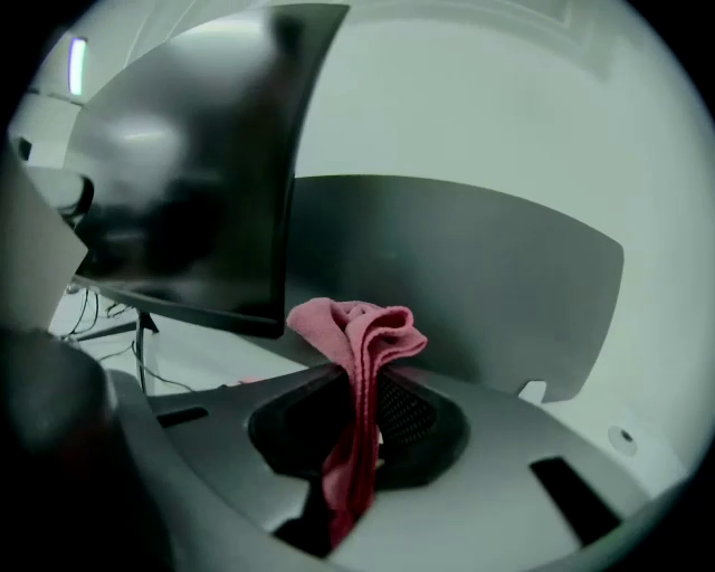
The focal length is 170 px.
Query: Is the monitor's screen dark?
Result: Yes, it's dark.
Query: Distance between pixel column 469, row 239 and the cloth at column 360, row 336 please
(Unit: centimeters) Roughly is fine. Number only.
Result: 14
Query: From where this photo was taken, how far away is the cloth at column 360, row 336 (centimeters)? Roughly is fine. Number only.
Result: 10
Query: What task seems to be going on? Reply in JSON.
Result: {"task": "holding or moving a cloth with a gripper at a desk"}
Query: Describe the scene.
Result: A gripper with dark, textured finger pads holds a bunched pink cloth above a white desk. A large black monitor stands on the left, and a grey divider panel runs along the back of the desk. Cables lie on the desk below the monitor, with a pale wall behind.
